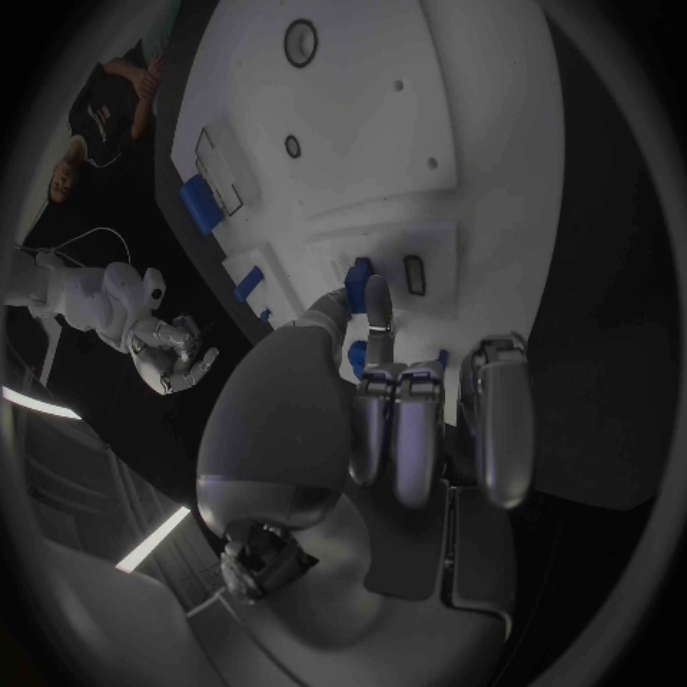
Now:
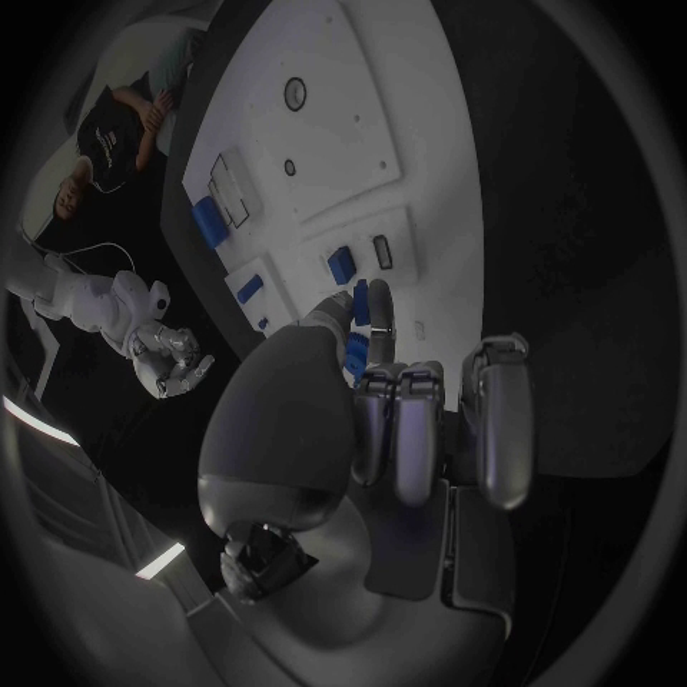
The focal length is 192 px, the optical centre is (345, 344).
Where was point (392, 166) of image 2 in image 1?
[447, 169]
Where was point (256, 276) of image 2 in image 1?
[256, 269]
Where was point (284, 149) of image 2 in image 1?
[284, 121]
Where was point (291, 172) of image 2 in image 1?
[294, 153]
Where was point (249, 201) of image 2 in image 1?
[243, 185]
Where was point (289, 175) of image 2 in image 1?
[292, 156]
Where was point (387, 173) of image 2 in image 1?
[437, 177]
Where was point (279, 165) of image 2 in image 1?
[279, 143]
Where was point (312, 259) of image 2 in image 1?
[322, 262]
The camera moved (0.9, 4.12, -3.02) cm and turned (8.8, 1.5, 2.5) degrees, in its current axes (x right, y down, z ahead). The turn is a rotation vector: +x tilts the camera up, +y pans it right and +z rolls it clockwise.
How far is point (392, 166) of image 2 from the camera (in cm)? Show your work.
Match in image 1: (447, 169)
Lens distortion: too large to triangulate
Depth by eye ≈ 10.4 cm
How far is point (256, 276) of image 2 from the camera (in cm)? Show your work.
Match in image 1: (256, 269)
Lens distortion: too large to triangulate
Depth by eye ≈ 24.3 cm
